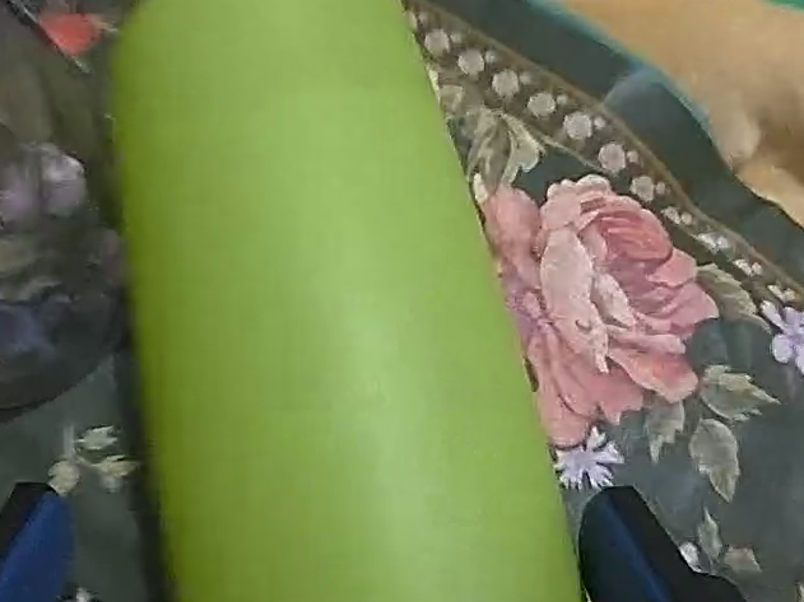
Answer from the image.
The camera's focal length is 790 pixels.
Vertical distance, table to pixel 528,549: 55 mm
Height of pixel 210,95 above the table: 56 mm
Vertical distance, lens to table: 161 mm
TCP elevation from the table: 27 mm
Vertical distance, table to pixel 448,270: 54 mm
